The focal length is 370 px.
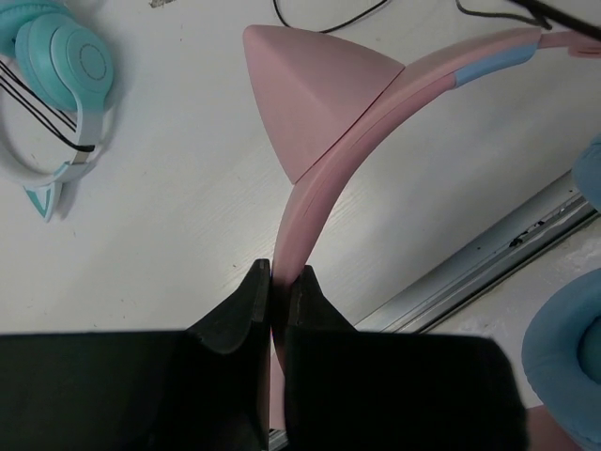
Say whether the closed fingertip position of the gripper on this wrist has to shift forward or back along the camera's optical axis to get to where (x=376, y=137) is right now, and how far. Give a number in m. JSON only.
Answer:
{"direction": "back", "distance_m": 0.043}

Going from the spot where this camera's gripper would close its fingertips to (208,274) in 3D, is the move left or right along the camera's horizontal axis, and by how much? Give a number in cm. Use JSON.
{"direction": "left", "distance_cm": 9.2}

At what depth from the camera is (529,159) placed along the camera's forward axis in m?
0.314

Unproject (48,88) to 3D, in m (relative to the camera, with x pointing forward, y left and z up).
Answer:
(0.347, 0.240, 0.133)

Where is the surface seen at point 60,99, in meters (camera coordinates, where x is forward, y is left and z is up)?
(0.356, 0.234, 0.127)

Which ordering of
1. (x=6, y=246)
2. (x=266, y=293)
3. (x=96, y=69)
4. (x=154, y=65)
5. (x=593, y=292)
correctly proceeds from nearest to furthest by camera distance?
(x=266, y=293), (x=593, y=292), (x=96, y=69), (x=154, y=65), (x=6, y=246)

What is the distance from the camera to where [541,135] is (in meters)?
0.310

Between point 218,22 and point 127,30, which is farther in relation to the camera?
point 127,30

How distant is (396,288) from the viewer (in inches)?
13.68

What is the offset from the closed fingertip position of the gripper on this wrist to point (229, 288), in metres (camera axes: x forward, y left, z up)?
(0.237, 0.068, -0.046)

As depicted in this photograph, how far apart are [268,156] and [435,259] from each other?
0.615 ft

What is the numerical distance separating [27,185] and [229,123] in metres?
0.239

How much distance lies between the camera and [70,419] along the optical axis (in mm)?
30

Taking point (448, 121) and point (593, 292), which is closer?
point (593, 292)

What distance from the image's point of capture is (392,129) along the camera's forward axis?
0.107 meters

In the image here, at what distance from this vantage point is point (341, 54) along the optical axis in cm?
11.2

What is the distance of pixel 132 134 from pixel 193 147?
0.248ft

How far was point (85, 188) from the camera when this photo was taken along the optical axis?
1.376 feet

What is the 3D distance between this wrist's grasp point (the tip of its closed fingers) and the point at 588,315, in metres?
0.138

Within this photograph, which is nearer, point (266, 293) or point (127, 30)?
point (266, 293)

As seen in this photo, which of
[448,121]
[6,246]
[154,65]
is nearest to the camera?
[448,121]

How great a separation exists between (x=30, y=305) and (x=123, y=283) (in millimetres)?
140

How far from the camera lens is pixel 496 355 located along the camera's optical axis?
34mm

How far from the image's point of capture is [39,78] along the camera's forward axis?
13.44 inches

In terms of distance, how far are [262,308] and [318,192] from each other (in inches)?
1.58

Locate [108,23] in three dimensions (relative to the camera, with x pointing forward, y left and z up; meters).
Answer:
(0.399, 0.210, 0.224)

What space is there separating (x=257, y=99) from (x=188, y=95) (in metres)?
0.293
